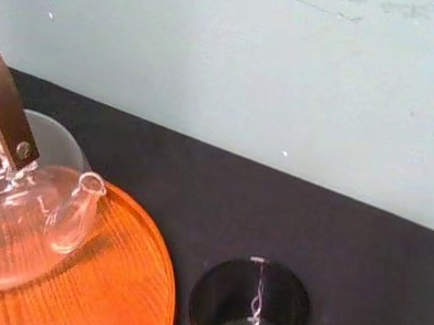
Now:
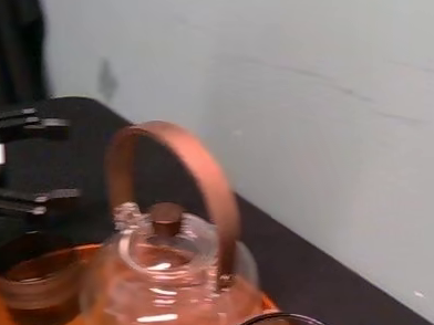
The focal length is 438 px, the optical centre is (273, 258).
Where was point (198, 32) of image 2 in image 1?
out of view
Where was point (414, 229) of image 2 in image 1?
[261, 78]
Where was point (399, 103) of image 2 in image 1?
out of view
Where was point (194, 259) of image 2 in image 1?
out of view
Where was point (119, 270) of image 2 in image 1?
out of view
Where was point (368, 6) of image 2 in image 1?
out of view
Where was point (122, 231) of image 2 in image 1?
out of view
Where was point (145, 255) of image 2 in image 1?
out of view
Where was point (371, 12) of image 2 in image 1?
out of view
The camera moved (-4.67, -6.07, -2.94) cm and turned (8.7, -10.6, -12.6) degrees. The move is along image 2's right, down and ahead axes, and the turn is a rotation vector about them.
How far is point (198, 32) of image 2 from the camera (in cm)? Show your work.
Same point in image 1: out of view, so can't triangulate
Depth ≈ 55.2 cm
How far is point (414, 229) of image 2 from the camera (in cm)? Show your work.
Same point in image 1: (261, 78)
Lens distortion: small
Without the rotation = (261, 78) rotated by (-8.7, 10.6, 12.6) degrees = (372, 159)
Parallax in y = 159 - 229 = -70 px
Pixels from centre = 159 - 258 = -99 px
Depth = (focal length * move down - pixels from centre * move ahead) / parallax = (438 * (-6.07) - (-99) * (-2.94)) / (-70) = (-2658.66 - 291.06) / (-70) = -2949.72 / (-70) = 42.1 cm
